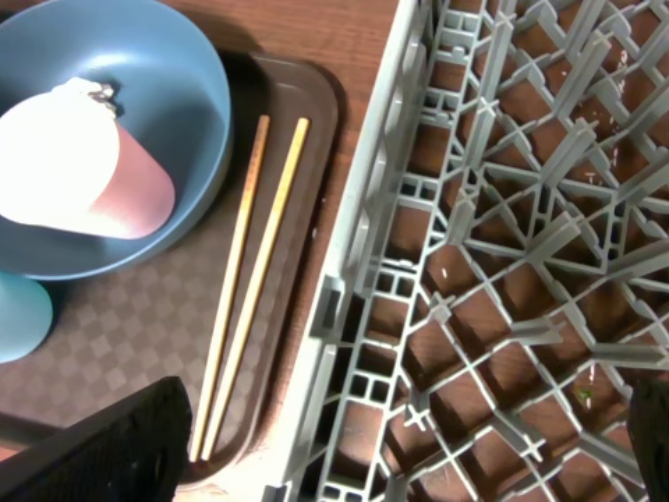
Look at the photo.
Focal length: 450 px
To aim straight at the pale pink cup at 71,179, how far up or down in the gripper frame should the gripper travel? -> up by 6 mm
Estimate the left/right move needed to align the gripper with the dark brown serving tray at 135,313. -> left by 184 mm
From the jaws, how far left or right is the pale pink cup at 71,179? -> left by 175 mm
